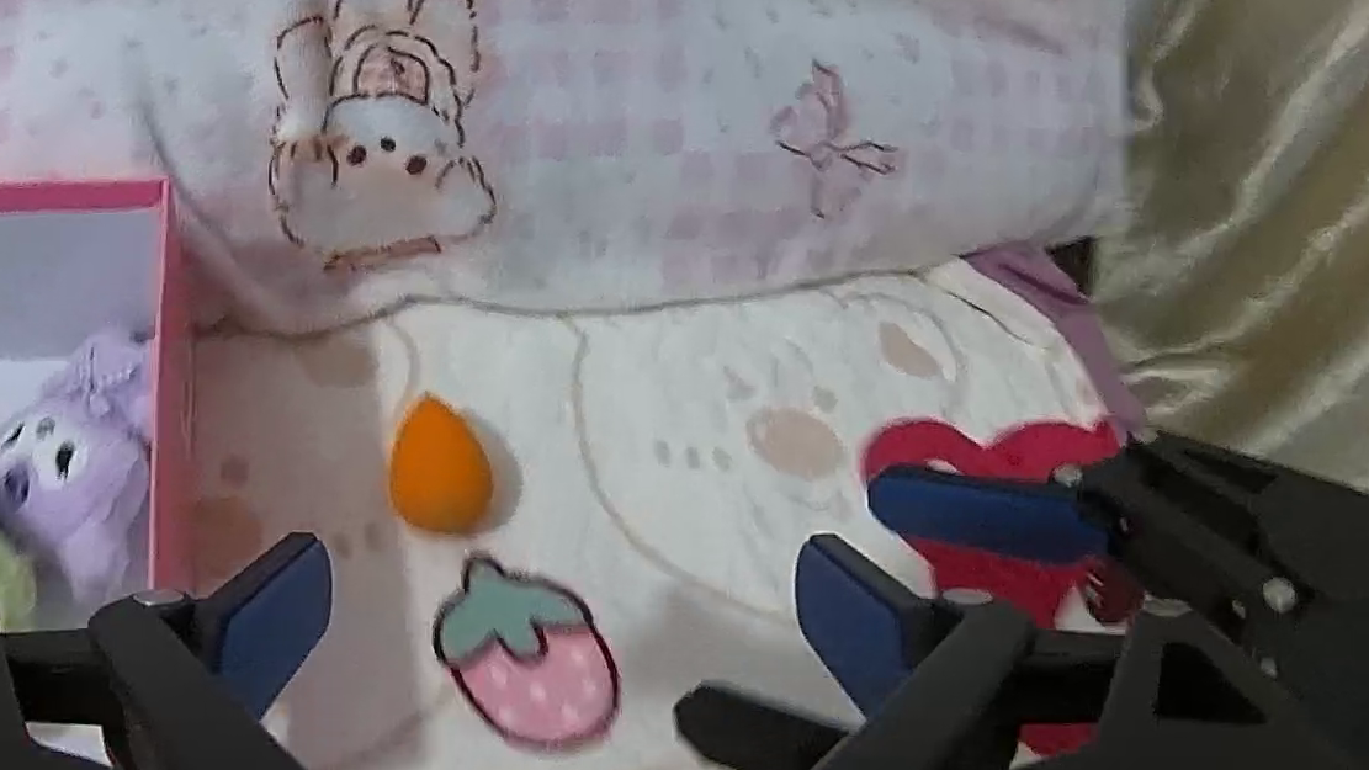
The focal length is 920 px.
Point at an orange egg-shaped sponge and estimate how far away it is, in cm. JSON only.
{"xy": [436, 477], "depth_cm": 31.8}
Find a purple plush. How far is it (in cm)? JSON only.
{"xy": [67, 466], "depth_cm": 27.4}
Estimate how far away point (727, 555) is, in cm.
35.5
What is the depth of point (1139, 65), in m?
0.69
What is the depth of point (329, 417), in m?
0.35
